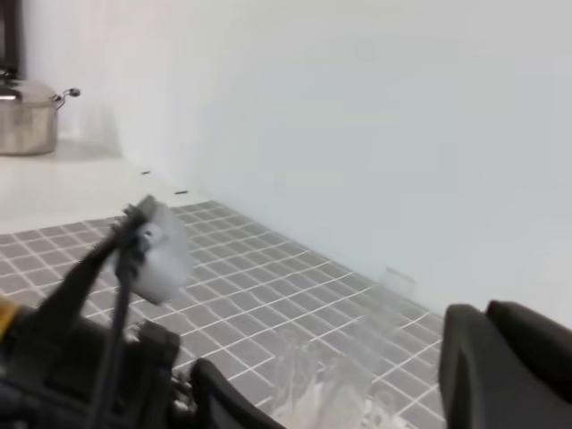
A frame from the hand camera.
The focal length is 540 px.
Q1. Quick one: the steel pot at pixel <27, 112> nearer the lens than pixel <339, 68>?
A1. No.

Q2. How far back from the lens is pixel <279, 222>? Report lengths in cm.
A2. About 101.4 cm.

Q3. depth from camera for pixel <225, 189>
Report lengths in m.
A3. About 1.106 m.

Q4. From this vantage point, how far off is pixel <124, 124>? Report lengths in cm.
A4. About 133.2 cm.

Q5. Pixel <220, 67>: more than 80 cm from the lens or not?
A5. Yes.

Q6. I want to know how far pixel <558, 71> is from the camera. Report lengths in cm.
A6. About 64.4 cm.

